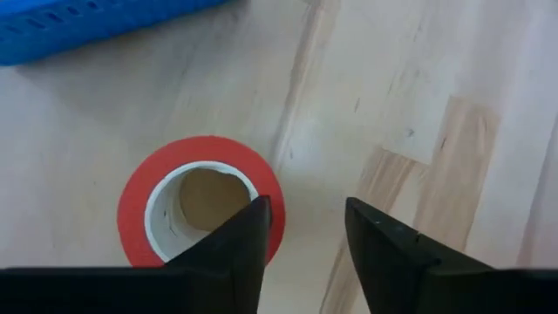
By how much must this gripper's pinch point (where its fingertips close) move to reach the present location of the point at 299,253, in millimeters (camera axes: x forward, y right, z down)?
(56, 0, 36)

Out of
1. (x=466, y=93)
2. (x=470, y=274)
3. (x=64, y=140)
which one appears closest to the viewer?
(x=470, y=274)

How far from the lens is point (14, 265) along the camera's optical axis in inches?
5.62

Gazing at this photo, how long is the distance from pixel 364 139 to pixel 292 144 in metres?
0.045

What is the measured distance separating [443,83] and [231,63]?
0.453 feet

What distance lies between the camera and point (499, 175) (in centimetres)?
19.2

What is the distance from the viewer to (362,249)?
0.089 m

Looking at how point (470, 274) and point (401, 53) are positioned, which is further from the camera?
point (401, 53)

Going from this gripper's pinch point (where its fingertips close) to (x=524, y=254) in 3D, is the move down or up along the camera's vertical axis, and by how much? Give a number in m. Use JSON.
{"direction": "down", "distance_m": 0.047}

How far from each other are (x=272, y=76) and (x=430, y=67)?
10.6cm

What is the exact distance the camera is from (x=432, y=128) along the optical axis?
0.182 m

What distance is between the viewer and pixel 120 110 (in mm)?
151

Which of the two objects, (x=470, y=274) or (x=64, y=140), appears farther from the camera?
(x=64, y=140)

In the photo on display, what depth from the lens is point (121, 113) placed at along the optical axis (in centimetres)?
15.1

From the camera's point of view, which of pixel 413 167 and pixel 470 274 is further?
pixel 413 167

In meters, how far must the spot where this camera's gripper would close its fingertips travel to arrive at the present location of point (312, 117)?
0.073

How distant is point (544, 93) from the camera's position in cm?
20.5

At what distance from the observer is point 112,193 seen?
0.150m

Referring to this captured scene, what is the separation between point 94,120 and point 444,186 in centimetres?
21.1

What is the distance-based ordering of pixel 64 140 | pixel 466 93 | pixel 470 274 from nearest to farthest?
pixel 470 274 < pixel 64 140 < pixel 466 93

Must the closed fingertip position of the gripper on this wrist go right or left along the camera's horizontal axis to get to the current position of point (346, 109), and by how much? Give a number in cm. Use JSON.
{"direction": "right", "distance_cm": 2.9}

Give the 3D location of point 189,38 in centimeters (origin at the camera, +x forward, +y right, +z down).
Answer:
(15.8, -5.2, -6.8)

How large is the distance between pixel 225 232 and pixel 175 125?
0.098 m

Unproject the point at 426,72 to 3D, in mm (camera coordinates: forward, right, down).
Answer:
(184, 95, -57)

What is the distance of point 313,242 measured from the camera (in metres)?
0.167

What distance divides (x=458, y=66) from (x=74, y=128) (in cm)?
23.8

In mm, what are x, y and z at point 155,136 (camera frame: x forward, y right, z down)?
(153, -68, -13)
